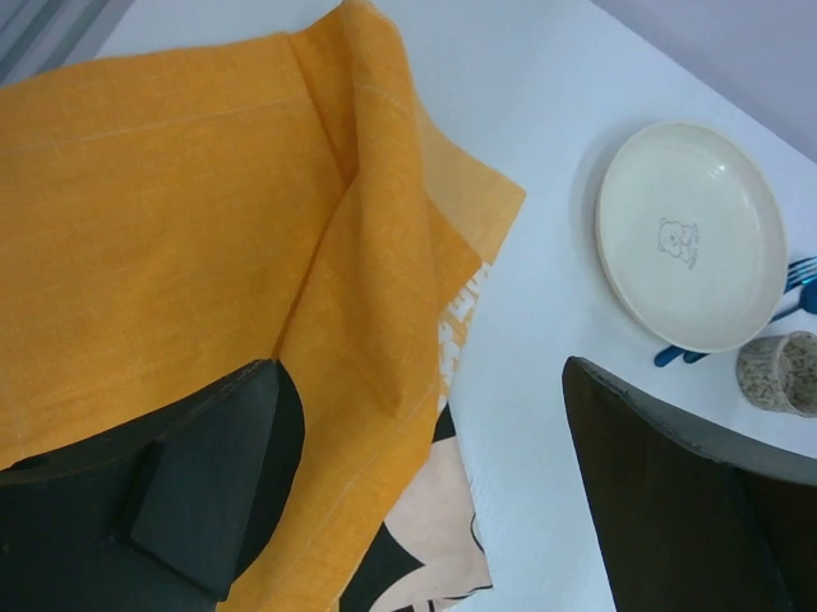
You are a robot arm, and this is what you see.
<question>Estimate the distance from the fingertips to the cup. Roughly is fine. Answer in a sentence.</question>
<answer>The Euclidean distance from the gripper fingertips to the cup is 41 centimetres.</answer>
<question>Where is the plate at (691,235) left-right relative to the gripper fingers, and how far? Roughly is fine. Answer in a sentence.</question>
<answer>Centering the tool tip on the plate calls for a sideways translation of 24 centimetres right.</answer>
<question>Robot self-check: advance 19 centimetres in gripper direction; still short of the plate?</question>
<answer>yes</answer>
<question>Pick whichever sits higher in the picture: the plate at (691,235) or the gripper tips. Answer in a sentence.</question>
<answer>The plate at (691,235) is higher in the picture.</answer>
